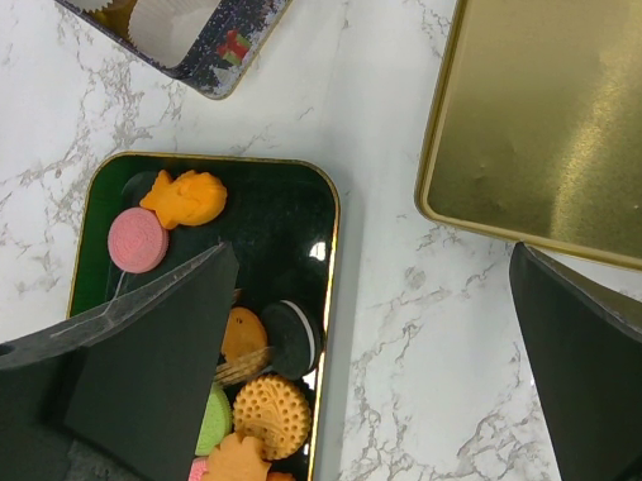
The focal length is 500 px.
Tell me the move, in the camera's own directions (left/right, up/down, forward/back), that brings the fish-shaped orange cookie at column 194, row 199 to where the pink cookie at column 138, row 237 is. Report lengths in cm. Roughly is fine. 5 centimetres to the left, 3 centimetres down, 2 centimetres forward
Is the fish-shaped orange cookie at column 194, row 199 narrow enough to be grasped by fingers that can open only to 2 centimetres? Answer yes or no. no
